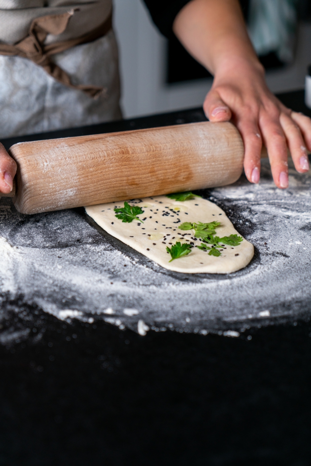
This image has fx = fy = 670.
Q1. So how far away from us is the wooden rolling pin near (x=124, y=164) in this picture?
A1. Estimated at 671 millimetres.

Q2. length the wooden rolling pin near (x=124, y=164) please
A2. I'd say 229 millimetres.

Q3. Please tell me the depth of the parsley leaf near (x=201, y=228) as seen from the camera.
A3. About 651 millimetres from the camera.

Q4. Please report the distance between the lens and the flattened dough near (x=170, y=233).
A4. It's roughly 648 millimetres from the lens.

